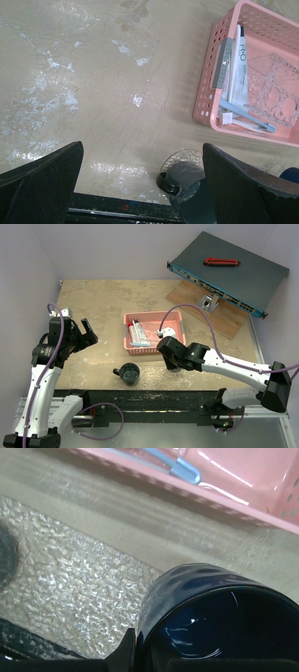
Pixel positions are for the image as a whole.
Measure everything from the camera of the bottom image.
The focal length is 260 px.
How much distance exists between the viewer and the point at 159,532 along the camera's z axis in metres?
0.259

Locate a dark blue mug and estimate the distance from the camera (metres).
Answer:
(178, 595), 0.117 metres

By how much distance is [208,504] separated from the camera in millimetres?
247

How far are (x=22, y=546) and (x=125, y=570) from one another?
0.107m

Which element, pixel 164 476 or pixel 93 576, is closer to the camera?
pixel 164 476

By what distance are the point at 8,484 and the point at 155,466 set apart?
5.77 inches

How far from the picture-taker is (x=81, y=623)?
0.268m

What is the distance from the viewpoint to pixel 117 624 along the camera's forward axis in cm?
26.8

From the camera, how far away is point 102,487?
25.4 centimetres

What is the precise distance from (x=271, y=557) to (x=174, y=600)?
18.6cm

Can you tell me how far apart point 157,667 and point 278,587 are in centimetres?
22.5

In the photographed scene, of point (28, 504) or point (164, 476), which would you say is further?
point (28, 504)

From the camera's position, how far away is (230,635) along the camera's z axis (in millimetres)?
167

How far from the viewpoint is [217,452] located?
248mm

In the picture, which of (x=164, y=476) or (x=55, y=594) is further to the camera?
(x=55, y=594)

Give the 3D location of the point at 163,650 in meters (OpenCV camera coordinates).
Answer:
(0.006, 0.036, 0.101)

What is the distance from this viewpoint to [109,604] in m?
0.266

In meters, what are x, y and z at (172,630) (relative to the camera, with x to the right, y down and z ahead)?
(0.015, 0.048, 0.174)
